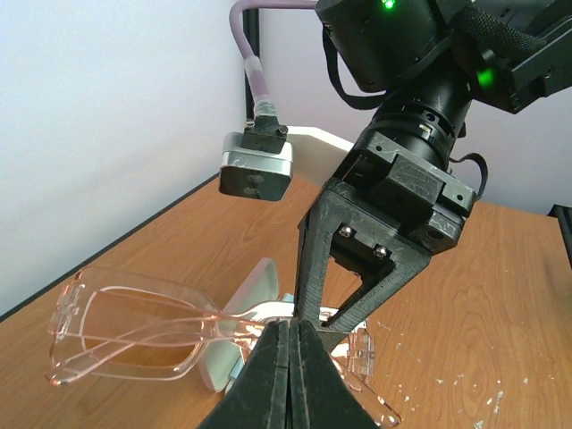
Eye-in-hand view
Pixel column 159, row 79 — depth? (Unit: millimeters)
654 mm
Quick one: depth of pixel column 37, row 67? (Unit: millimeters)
462 mm
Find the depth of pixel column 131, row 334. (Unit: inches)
5.7 in
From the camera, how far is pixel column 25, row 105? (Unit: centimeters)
46.2 cm
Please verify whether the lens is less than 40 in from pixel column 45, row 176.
Yes
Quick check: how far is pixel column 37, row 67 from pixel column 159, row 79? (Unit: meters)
0.222 m
